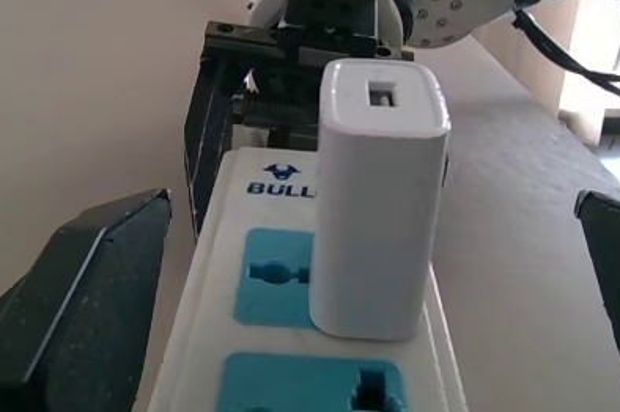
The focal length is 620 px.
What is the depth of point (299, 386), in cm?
10.0
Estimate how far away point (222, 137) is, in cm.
22.1
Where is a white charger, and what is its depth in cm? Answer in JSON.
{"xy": [372, 296], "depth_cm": 10.6}
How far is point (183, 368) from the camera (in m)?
0.104
